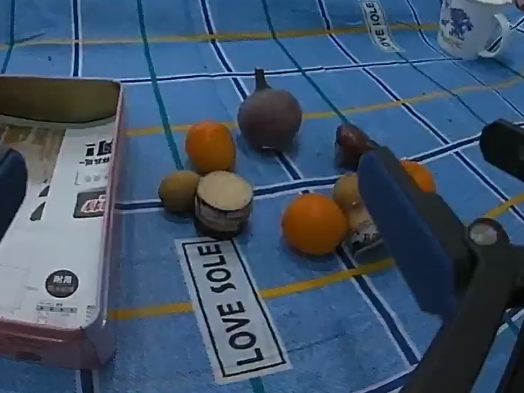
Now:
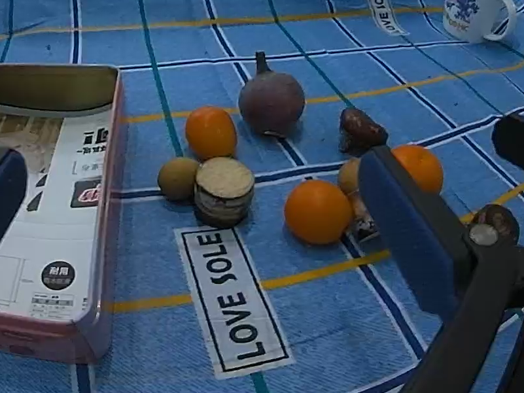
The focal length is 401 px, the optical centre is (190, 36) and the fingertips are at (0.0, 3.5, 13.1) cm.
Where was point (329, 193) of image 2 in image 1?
[325, 206]
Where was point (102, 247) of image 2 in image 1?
[107, 257]
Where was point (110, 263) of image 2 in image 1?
[114, 273]
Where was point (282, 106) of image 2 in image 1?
[280, 121]
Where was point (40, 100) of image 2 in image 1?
[43, 111]
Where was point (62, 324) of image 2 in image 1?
[67, 330]
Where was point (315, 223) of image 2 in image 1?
[312, 234]
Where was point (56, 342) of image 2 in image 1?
[62, 348]
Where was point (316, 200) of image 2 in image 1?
[313, 212]
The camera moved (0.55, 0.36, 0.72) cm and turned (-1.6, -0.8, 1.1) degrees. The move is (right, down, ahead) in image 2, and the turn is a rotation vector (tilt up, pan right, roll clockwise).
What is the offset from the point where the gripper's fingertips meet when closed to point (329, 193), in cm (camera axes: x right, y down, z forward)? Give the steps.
In image 1: (325, 206)
Lens distortion: too large to triangulate
Estimated depth ≈ 20.2 cm
Right of the camera ≈ 7.8 cm
Down from the camera ≈ 8.7 cm
Offset = (right, down, depth) − fingertips = (7.8, 8.7, 20.2) − (0.0, 3.5, 13.1) = (7.8, 5.2, 7.1) cm
Is that point where the fingertips would close? no
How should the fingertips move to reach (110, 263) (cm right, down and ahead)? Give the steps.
In image 1: (114, 273)
Lens distortion: significant, but it mostly cancels in the depth
With the camera's turn undone = (114, 273) rotated by (1.6, 0.8, -1.1) degrees = (125, 259)
Disparity in x = 125 − 110 = 15 px
Pixels from centre = 125 − 190 = -65 px
Depth = (focal length × move right − pixels from centre × move ahead) / disparity = (401 × 0.55 − (-65) × 0.72) / 15 = (220.55 − (-46.8)) / 15 = 267.35 / 15 = 17.8 cm
Right of the camera ≈ -4.1 cm
Down from the camera ≈ 11.6 cm
Offset = (right, down, depth) − fingertips = (-4.1, 11.6, 17.8) − (0.0, 3.5, 13.1) = (-4.1, 8.1, 4.7) cm
Is that point where the fingertips would close? no
